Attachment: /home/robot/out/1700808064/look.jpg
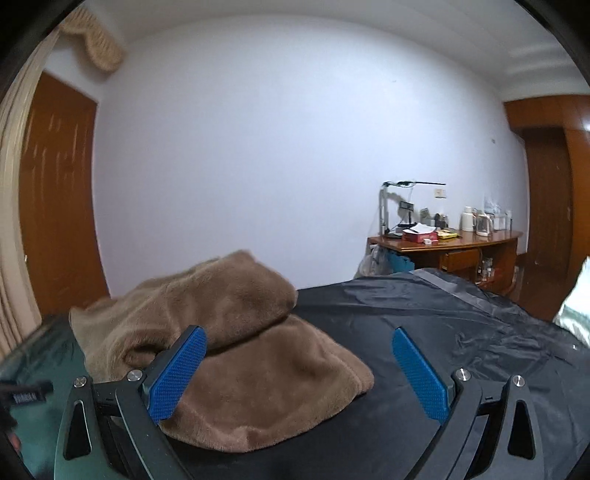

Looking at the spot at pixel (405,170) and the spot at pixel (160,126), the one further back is the spot at pixel (405,170).
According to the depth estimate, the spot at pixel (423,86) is 1.34 m from the camera.
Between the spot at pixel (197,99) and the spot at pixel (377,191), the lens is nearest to the spot at pixel (197,99).
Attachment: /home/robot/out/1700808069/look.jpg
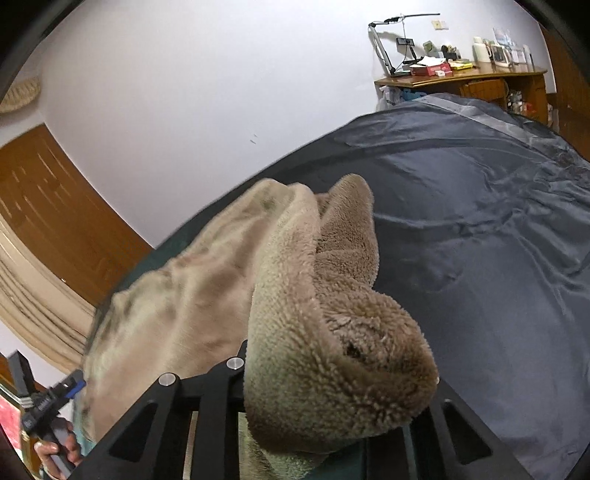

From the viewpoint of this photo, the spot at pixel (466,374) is 0.09 m away.
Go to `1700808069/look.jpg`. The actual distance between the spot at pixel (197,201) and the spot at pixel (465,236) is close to 1.66 m.
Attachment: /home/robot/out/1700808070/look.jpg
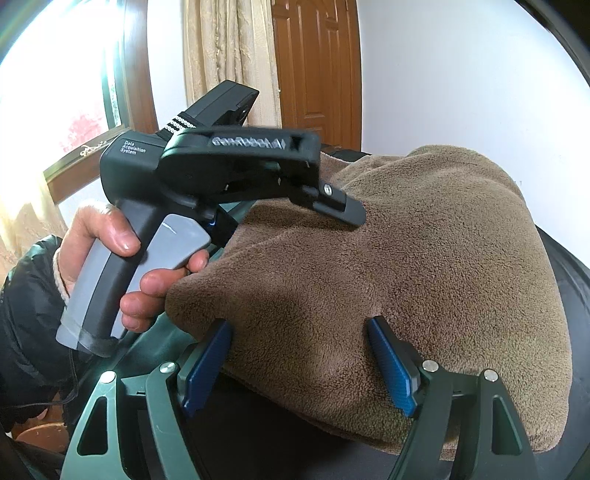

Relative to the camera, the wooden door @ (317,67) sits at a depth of 1.14 m.
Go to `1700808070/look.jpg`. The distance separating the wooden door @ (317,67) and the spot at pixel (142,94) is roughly 1.13 m.
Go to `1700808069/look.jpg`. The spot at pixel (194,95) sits 1.01 m from the camera.
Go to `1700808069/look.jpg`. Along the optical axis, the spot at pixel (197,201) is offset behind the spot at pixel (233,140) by 0.24 m.
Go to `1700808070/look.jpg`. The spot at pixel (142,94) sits 0.62 m from the camera.
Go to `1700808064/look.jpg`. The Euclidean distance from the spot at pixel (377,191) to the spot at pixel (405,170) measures 0.33 m.
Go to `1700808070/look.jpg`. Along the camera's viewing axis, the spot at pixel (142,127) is 0.72 m out.
